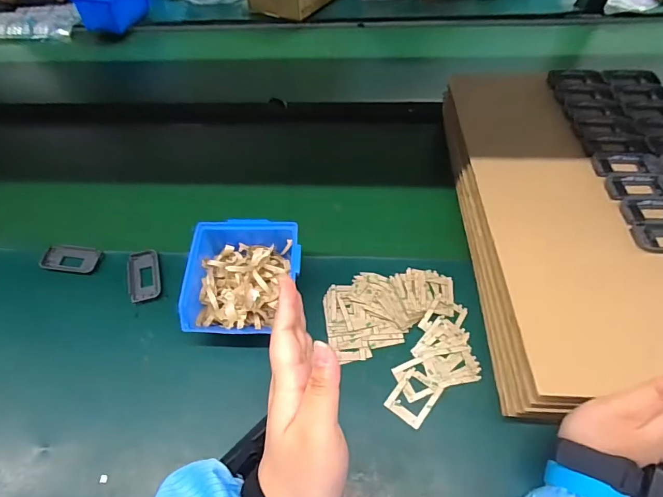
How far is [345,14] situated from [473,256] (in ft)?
2.396

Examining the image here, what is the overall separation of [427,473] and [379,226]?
0.315m

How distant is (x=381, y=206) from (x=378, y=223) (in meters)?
0.031

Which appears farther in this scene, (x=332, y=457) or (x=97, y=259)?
(x=97, y=259)

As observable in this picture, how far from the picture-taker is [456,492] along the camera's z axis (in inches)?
14.98

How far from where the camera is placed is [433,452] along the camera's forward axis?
1.308 ft

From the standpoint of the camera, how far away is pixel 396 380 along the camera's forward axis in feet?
1.438

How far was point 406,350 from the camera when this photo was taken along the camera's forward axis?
45.8 cm

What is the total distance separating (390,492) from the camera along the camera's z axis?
14.68 inches

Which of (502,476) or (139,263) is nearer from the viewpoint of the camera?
(502,476)

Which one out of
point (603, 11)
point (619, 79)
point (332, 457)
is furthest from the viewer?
point (603, 11)

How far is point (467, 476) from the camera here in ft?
1.277

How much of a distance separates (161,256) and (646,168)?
61.1cm

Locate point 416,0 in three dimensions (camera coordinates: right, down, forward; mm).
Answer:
(194, -571, 1020)

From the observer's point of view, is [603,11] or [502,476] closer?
[502,476]

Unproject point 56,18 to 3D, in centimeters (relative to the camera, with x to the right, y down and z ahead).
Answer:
(-59.2, -48.9, 88.0)

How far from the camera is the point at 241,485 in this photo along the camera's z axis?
276 millimetres

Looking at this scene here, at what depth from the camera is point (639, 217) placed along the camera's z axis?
0.490 metres

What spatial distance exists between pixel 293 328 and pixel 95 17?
0.858m

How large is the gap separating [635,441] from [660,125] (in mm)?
450

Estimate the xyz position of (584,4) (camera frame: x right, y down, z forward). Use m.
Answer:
(0.513, -0.494, 0.922)

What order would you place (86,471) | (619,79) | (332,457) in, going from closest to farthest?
(332,457), (86,471), (619,79)

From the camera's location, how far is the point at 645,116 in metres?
0.601
